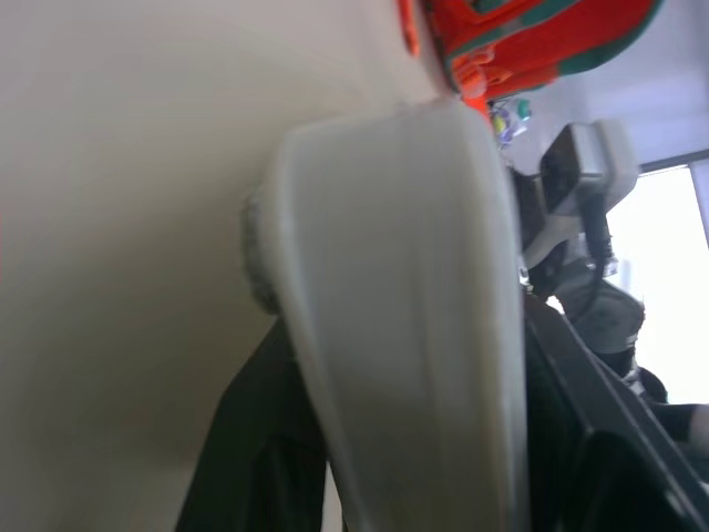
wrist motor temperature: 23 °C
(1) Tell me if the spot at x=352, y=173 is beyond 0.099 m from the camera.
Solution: no
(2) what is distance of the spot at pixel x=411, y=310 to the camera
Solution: 0.057 m
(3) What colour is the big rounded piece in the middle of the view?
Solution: Whitish grey
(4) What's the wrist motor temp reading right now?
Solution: 23 °C
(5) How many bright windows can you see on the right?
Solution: There is one bright window.
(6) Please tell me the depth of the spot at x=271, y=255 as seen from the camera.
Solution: 0.060 m
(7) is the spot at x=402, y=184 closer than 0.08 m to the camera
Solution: yes
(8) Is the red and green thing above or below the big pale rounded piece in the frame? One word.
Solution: Above
